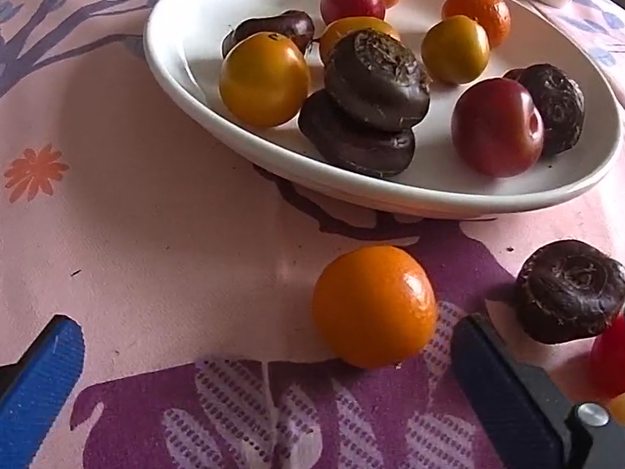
* **the large orange fruit located at x=375, y=309 measured width:** 34 mm
* **distance from camera to the white plate:** 235 mm
* **the large orange fruit located at x=375, y=309 depth from viewpoint:** 114 mm
